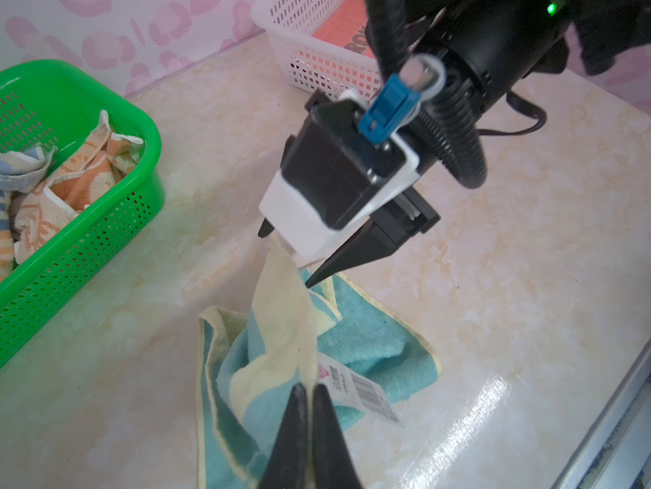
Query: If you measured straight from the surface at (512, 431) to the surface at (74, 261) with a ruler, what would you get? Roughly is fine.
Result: approximately 47 centimeters
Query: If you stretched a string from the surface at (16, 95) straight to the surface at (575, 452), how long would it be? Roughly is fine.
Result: approximately 72 centimeters
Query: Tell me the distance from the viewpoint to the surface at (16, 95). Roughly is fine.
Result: approximately 32 centimeters
